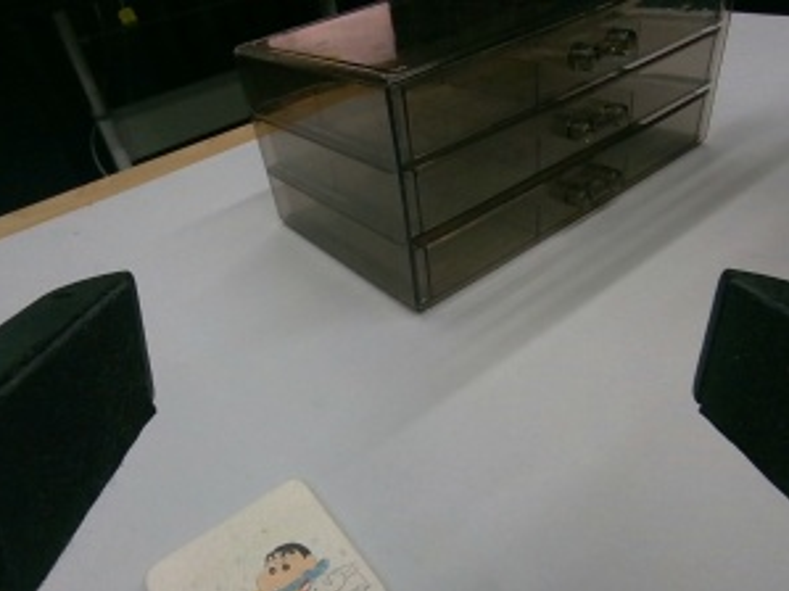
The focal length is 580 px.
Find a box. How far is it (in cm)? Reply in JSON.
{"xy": [463, 125], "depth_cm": 23.4}
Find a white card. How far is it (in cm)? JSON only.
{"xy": [273, 576], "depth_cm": 17.3}
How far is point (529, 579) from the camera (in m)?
0.166
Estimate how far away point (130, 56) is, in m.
1.547
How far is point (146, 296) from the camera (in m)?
0.316
